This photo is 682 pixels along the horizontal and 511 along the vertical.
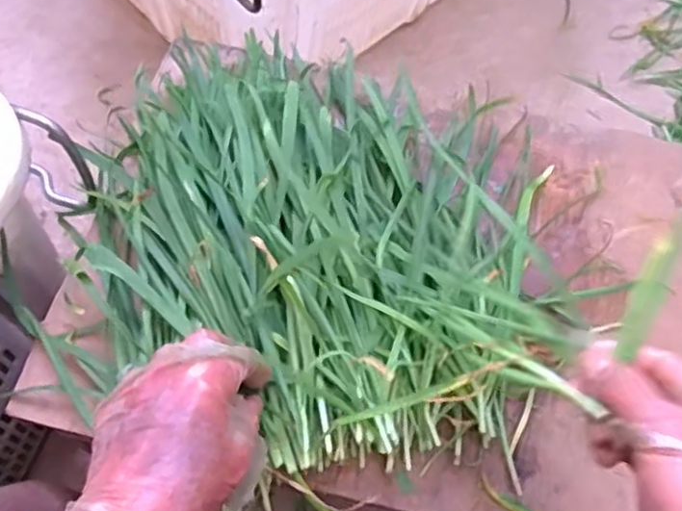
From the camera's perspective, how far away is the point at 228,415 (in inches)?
14.51

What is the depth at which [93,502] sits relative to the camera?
32.9cm

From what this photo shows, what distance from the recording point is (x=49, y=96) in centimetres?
90.0

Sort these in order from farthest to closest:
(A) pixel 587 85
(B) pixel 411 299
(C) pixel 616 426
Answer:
(A) pixel 587 85, (B) pixel 411 299, (C) pixel 616 426

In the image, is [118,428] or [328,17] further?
[328,17]

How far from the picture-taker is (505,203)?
0.580 metres

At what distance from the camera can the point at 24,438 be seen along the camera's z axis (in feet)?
2.191

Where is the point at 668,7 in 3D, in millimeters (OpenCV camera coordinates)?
(471, -357, 1021)

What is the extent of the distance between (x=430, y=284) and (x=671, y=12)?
0.783 metres

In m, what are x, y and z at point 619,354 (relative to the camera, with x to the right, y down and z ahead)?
(0.153, 0.055, 0.385)

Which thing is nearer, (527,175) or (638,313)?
(638,313)

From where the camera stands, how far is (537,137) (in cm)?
60.7

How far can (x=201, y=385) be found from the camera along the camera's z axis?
14.06 inches

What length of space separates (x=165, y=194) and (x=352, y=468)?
0.764 ft

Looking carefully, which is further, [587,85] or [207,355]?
[587,85]

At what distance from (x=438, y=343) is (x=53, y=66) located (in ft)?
2.313

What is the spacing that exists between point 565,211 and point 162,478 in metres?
0.391

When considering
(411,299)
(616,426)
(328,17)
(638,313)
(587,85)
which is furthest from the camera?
(587,85)

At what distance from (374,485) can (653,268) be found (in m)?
0.230

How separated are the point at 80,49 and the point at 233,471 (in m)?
0.729

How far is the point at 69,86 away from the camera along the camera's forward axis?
35.73 inches

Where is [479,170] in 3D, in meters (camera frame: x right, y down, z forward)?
(0.115, -0.070, 0.586)

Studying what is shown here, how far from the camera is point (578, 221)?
574mm
